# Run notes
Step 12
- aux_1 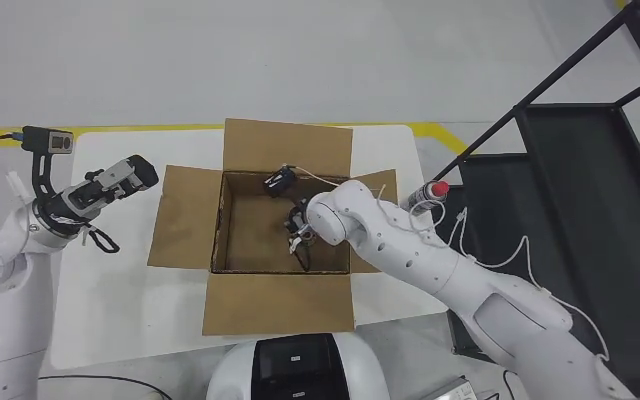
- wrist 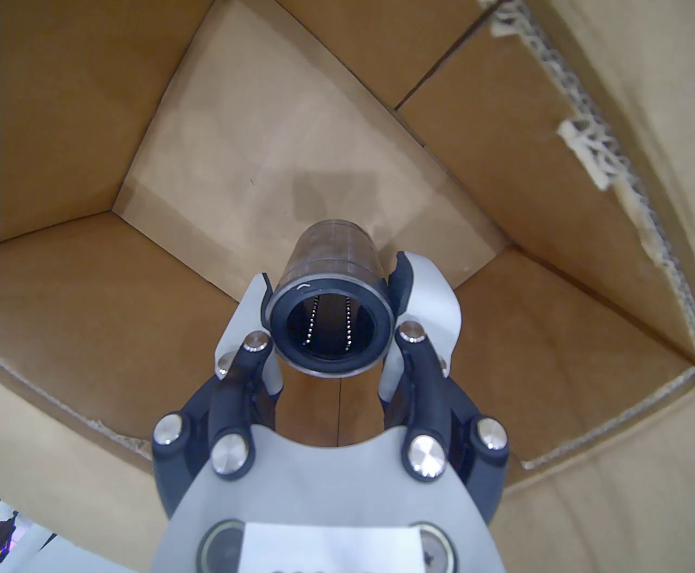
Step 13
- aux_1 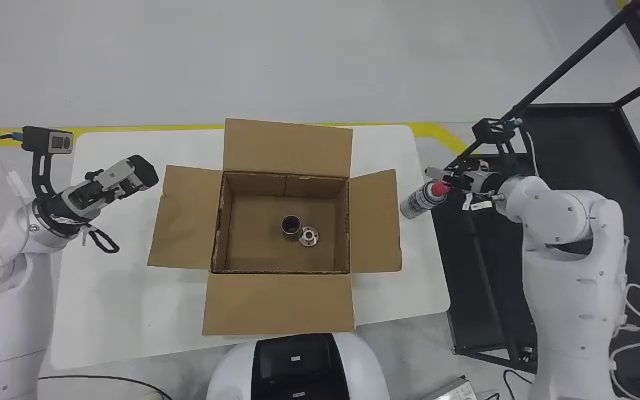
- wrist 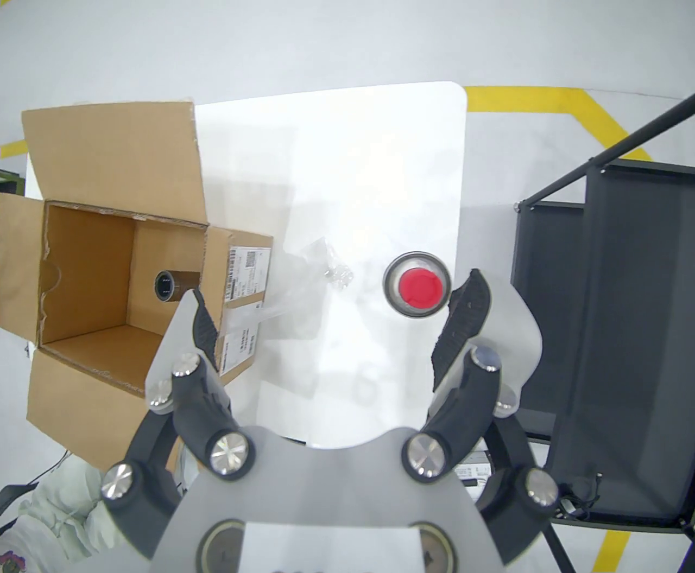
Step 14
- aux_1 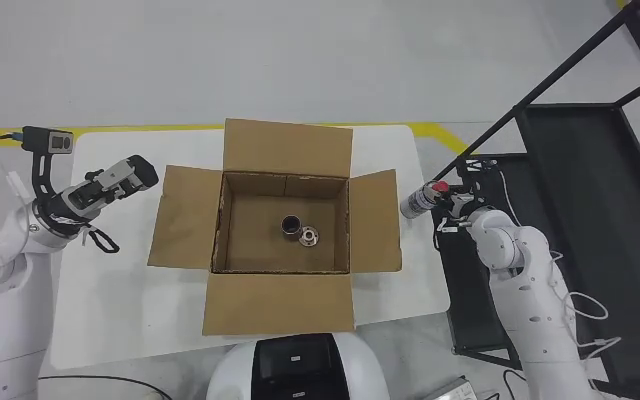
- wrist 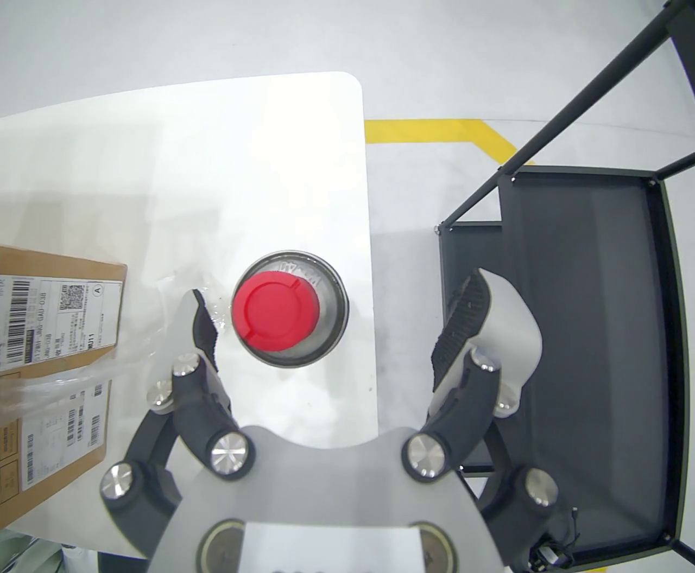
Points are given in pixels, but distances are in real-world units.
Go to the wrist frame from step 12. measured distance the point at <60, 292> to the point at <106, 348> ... 5 cm.
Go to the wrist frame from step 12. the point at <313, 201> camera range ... 21 cm.
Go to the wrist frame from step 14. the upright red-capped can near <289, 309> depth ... 10 cm.
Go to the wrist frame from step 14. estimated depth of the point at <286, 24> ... 108 cm.
